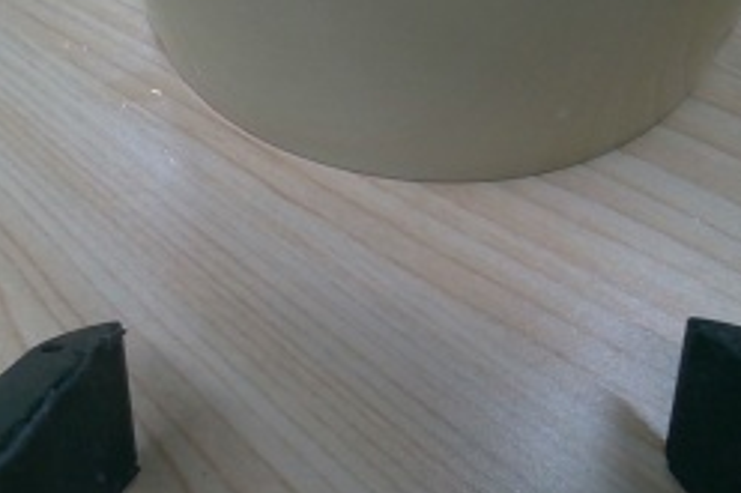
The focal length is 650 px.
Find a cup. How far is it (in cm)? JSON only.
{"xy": [416, 61], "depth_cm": 10.0}
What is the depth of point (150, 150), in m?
0.130
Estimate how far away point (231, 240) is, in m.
0.119
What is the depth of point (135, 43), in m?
0.145
